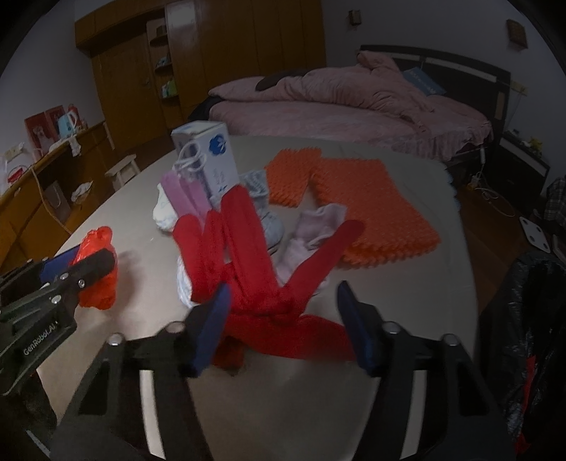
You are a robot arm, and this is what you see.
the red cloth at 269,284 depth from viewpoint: 0.123 m
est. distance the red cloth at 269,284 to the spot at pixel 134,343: 0.080 m
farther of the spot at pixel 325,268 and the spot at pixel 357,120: the spot at pixel 357,120
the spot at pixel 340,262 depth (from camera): 0.176 m
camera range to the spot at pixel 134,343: 0.064 m
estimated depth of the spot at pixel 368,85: 0.756 m
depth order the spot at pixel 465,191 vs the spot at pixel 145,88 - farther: the spot at pixel 145,88
